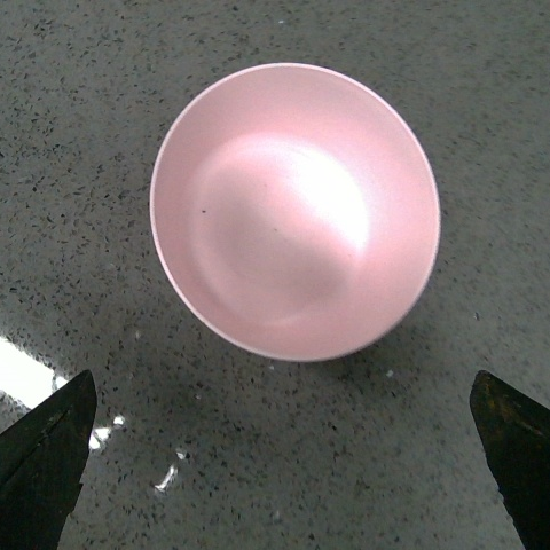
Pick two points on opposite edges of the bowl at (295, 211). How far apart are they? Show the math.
True size ~ 12.1 cm
Edges: (150, 212), (439, 212)
Size in the image = 439 - 150 = 289 px
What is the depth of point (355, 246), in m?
0.227
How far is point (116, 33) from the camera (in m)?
0.220
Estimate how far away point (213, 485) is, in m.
0.206
